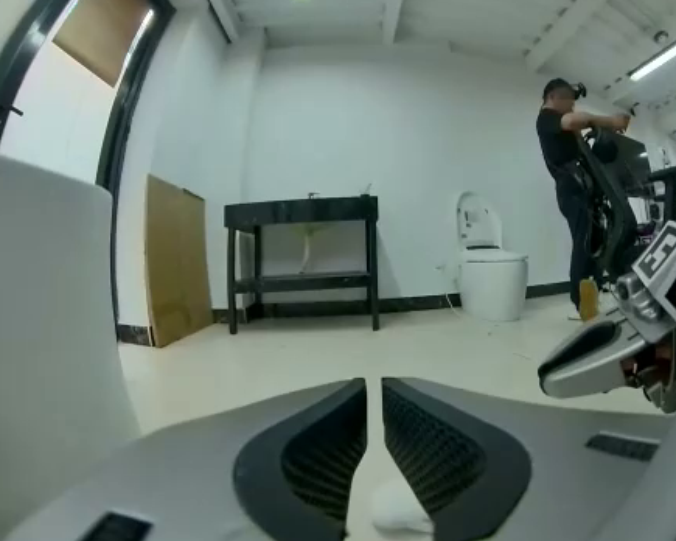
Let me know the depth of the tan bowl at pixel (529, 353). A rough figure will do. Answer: not in view
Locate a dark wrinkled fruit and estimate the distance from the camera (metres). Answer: dark wrinkled fruit not visible
What's the range from the camera to the black table at pixel (305, 255)? A rough figure will do. Answer: 1.7m
Estimate the camera's range to the point at (351, 178). A rough figure will do. Answer: 1.9m
